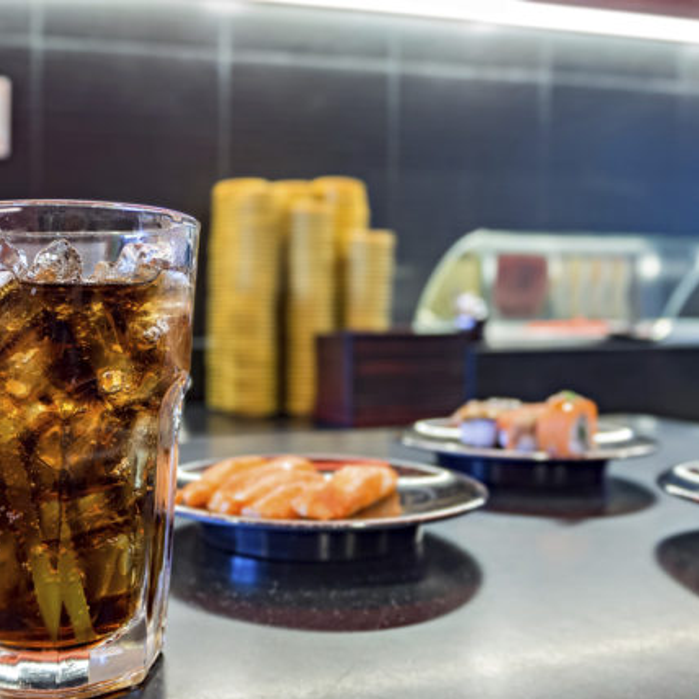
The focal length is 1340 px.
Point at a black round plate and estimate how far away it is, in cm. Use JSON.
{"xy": [526, 461], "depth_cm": 69.2}
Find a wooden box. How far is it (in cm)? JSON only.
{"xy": [389, 378], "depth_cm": 155.3}
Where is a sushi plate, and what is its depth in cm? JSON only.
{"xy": [342, 533], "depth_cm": 54.0}
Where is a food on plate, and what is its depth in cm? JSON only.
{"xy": [289, 489], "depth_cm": 56.9}
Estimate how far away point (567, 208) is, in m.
2.238
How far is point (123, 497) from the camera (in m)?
0.451
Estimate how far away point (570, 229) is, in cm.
223.8
